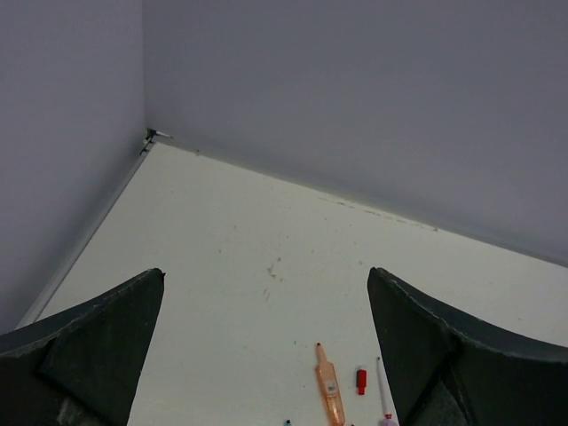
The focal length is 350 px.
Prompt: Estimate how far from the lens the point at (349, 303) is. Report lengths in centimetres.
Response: 60.9 cm

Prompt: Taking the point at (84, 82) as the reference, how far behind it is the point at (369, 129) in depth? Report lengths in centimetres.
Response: 19.7 cm

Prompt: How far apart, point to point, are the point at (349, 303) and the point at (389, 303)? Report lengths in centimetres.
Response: 50.8 cm

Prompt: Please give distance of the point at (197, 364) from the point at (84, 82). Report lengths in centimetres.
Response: 42.5 cm

